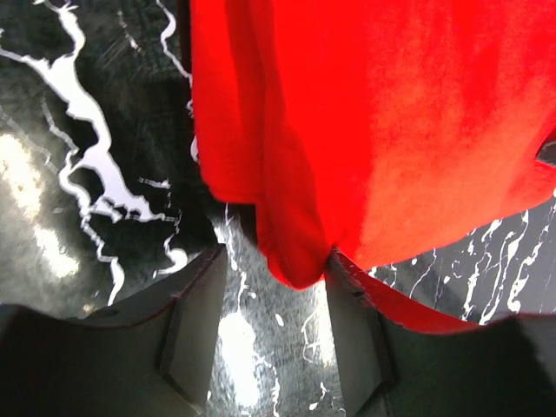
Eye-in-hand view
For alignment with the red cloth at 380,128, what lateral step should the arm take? 1.9 inches to the right
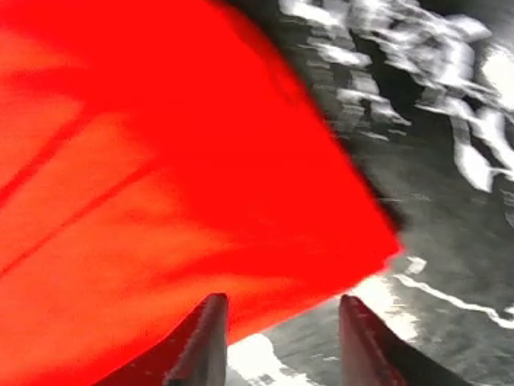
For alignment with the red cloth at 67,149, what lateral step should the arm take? 3.1 inches to the left
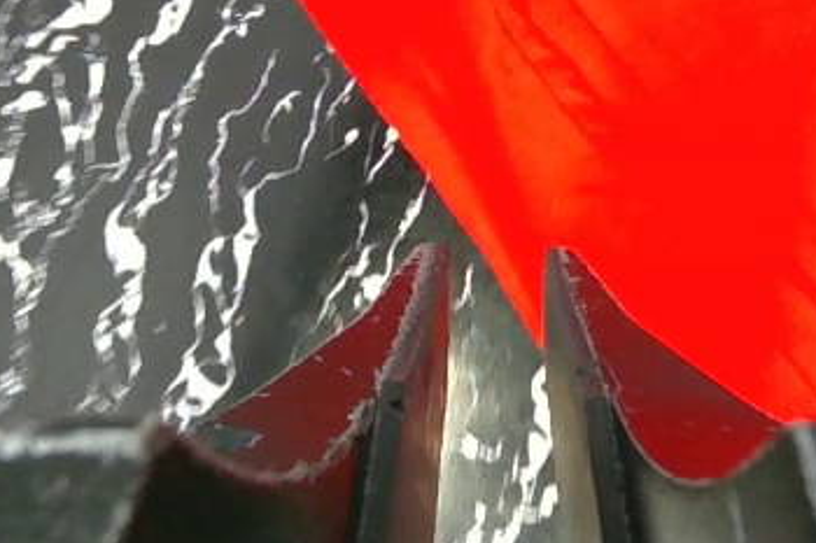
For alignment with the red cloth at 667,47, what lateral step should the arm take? 2.9 inches to the right
